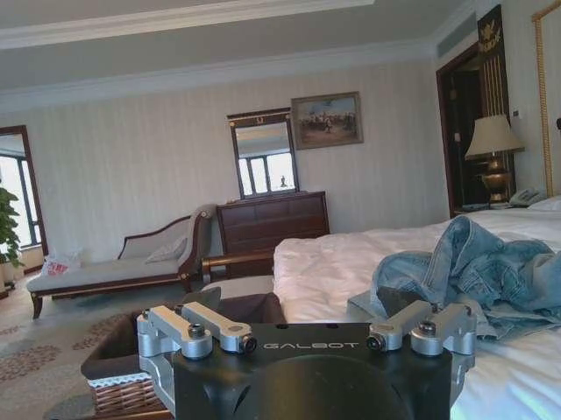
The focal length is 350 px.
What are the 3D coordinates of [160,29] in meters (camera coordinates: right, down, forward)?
(-1.060, -1.627, 3.018)

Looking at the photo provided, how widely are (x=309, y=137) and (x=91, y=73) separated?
8.215 feet

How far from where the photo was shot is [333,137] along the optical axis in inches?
162.55

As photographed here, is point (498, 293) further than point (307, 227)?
No

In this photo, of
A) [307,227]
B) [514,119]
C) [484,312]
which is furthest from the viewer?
[307,227]

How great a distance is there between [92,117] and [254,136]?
188.7cm

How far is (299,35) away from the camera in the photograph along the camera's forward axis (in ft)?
11.61

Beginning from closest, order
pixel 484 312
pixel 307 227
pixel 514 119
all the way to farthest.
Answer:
pixel 484 312 → pixel 514 119 → pixel 307 227

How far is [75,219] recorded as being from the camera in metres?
4.04

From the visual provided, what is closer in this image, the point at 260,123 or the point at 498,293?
the point at 498,293

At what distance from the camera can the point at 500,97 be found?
306.4cm

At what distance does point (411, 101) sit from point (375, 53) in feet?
2.36

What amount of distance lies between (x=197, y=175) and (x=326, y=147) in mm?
1566

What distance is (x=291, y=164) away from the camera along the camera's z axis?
410.1 centimetres

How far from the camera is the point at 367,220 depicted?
4.21m

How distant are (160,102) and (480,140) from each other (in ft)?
10.97

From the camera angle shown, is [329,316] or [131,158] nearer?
[329,316]

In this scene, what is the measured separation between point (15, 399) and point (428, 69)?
4826 millimetres

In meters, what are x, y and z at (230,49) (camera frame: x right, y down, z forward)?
(-0.534, -1.743, 3.639)

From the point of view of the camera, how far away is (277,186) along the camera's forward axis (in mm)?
4108

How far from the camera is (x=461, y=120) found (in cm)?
398.7

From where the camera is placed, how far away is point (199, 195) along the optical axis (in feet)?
13.44

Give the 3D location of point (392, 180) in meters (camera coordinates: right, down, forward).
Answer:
(1.346, -0.407, 4.203)
